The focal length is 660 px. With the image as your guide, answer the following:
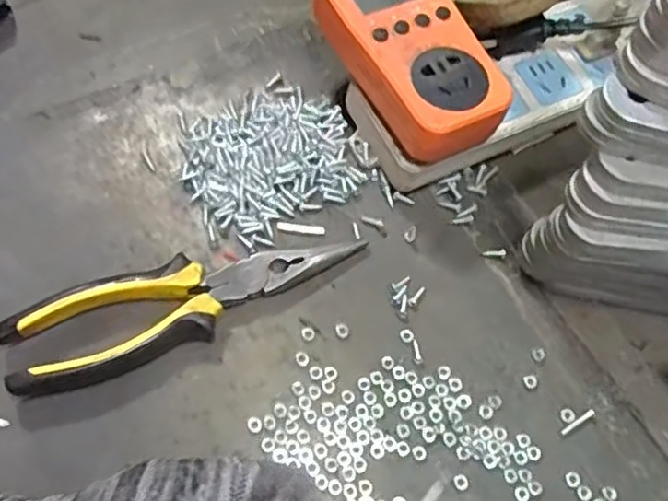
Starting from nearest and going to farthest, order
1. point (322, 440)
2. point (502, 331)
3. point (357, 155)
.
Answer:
point (322, 440)
point (502, 331)
point (357, 155)

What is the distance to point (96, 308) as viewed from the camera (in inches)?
13.76

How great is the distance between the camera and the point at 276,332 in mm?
358

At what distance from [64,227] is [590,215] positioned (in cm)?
27.9

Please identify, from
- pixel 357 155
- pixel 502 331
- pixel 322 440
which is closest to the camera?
pixel 322 440

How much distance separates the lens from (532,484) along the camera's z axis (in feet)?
1.07

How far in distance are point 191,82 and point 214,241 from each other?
118mm

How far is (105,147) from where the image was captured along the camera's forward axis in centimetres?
39.6

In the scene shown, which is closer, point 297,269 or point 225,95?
point 297,269

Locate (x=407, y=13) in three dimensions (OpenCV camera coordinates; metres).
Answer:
(0.041, -0.132, 0.367)

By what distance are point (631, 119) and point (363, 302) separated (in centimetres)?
16.5

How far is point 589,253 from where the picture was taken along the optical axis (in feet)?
1.03

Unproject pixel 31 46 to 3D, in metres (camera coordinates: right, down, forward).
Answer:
(-0.199, -0.135, 0.434)

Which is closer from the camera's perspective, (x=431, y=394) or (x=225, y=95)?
(x=431, y=394)

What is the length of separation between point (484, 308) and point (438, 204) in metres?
0.07

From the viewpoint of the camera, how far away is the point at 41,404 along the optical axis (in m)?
0.33

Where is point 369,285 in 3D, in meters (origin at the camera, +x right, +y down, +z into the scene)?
(0.020, 0.020, 0.373)

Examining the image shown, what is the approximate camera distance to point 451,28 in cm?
36.9

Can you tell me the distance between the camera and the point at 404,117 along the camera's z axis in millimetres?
349

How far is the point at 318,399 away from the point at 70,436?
124 mm

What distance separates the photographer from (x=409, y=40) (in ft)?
1.18

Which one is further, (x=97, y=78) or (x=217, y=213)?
(x=97, y=78)

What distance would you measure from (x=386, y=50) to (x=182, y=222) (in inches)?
5.89
